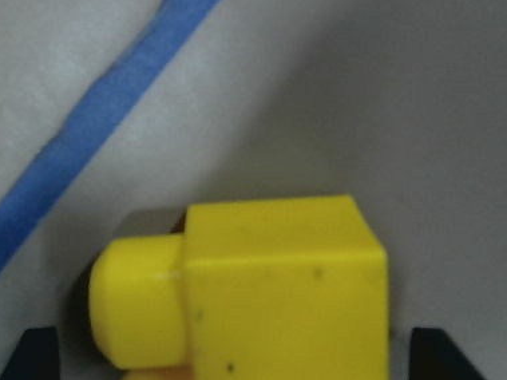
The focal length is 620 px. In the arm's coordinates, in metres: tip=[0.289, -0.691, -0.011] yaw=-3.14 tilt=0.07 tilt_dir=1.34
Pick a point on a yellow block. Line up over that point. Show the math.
Yellow block: pixel (265, 297)
Going straight down, the gripper lands at: (238, 341)
Offset right in the image: about 0.003 m
Offset up in the image: about 0.032 m
Image right, in the arm's axes = (cos(yaw), sin(yaw)) = (cos(-3.14), sin(-3.14)) = (-1.000, -0.002)
Image up, in the arm's axes = (-sin(yaw), cos(yaw)) = (0.002, -1.000)
Move = offset right * image right + offset up * image up = 0.003 * (-1.000, -0.002) + 0.032 * (0.002, -1.000) = (-0.003, -0.032) m
Goal = tip + move = (0.289, -0.691) + (-0.003, -0.032) = (0.286, -0.723) m
Distance to move = sqrt((-0.003)^2 + (-0.032)^2) = 0.032 m
Lined up before moving (within 0.02 m)? 0.032 >= 0.02, so no
